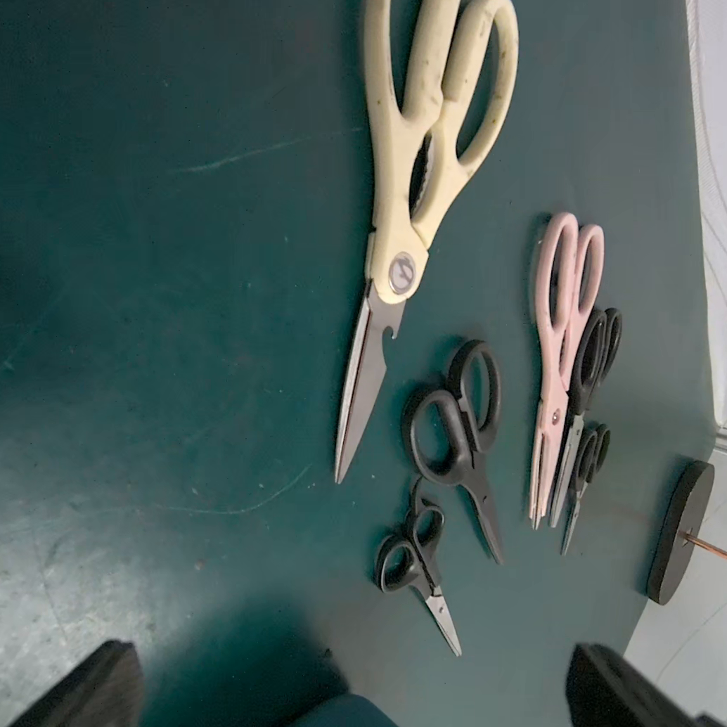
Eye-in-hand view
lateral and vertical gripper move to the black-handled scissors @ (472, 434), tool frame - 2.4 in right / 1.5 in down.
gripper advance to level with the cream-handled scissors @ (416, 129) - 5.3 in.
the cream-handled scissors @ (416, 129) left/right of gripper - Right.
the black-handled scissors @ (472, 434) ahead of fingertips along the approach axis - 6.2 in.
